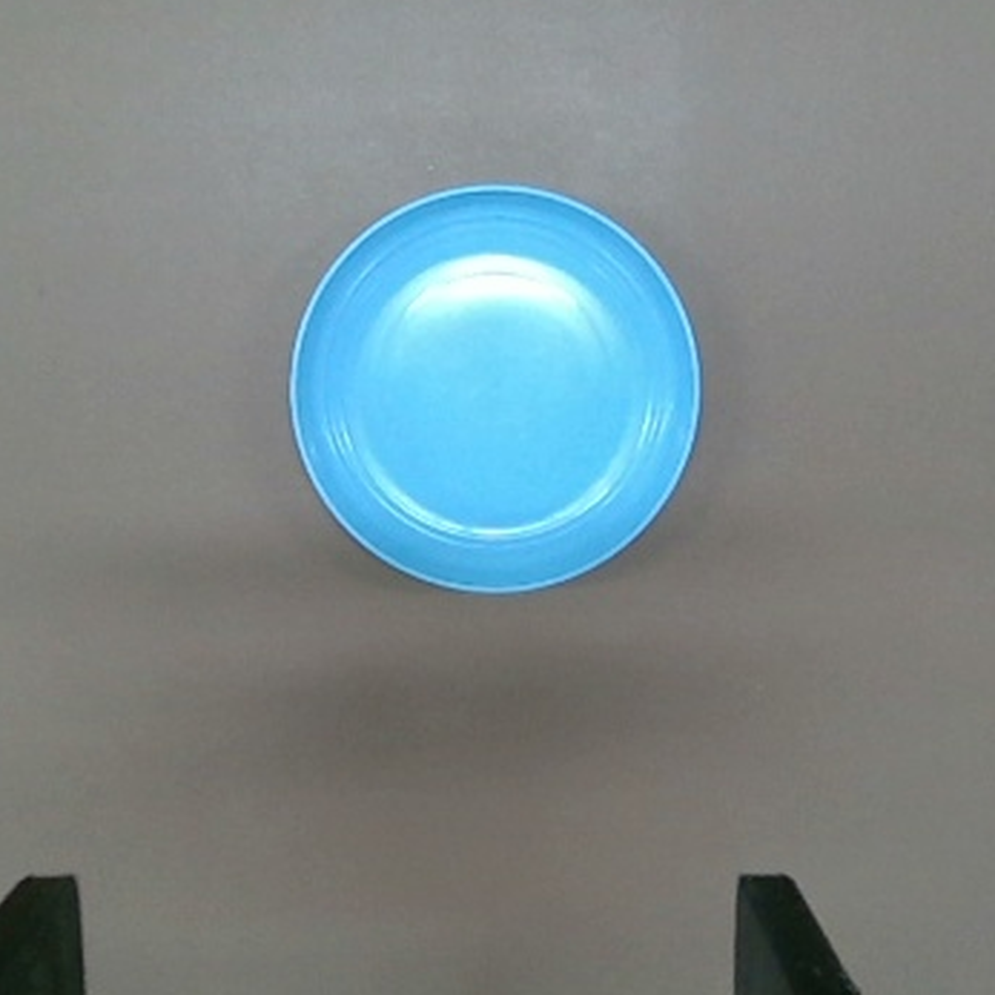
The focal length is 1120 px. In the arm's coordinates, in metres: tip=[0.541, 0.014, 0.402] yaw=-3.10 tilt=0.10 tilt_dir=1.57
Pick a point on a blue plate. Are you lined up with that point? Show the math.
Blue plate: pixel (494, 388)
Where the gripper would land: (465, 451)
Gap right in the picture ≈ 0.015 m
Gap up in the picture ≈ 0.031 m
Picture right, in the arm's axes = (cos(yaw), sin(yaw)) = (cos(-3.10), sin(-3.10)) = (-0.999, -0.042)
Picture up, in the arm's axes = (-sin(yaw), cos(yaw)) = (0.042, -0.999)
Move = gap right × picture right + gap up × picture up = 0.015 × (-0.999, -0.042) + 0.031 × (0.042, -0.999) = (-0.014, -0.032) m
New position = tip + move = (0.541, 0.014) + (-0.014, -0.032) = (0.527, -0.018) m
Length of the move = √((-0.014)² + (-0.032)²) = 0.035 m
Lined up (within 0.02 m)? 0.035 ≥ 0.02, so no
